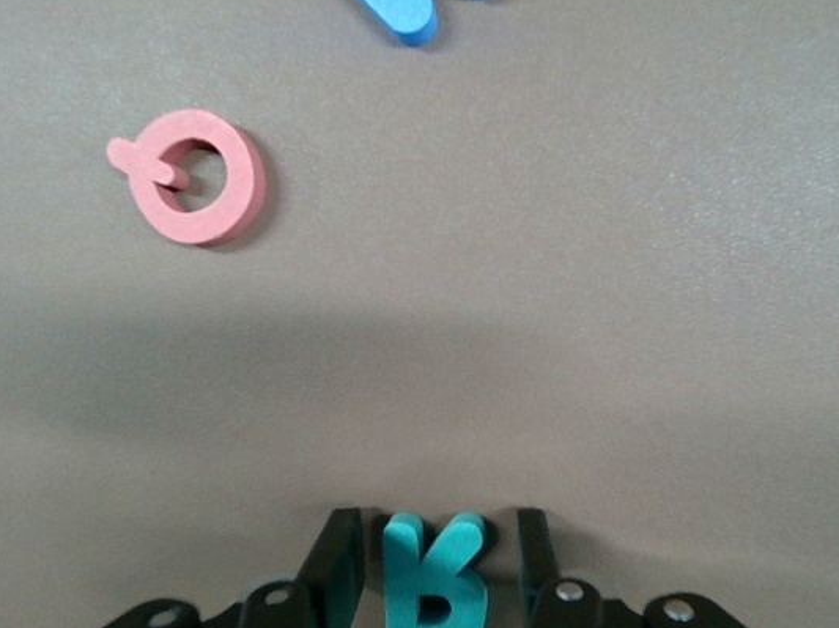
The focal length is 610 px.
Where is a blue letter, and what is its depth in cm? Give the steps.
Location: (436, 597)
Opposite edges: (384, 584), (481, 580)
Apparent size = √((481 - 384)² + (584 - 580)²) = 97 px
Real size ≈ 2.4 cm
Depth = focal length · real size / apparent size = 610 · 2.4 / 97 = 15.1 cm
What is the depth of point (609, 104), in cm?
14.8
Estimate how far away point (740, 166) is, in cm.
14.6
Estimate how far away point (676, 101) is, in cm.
14.6
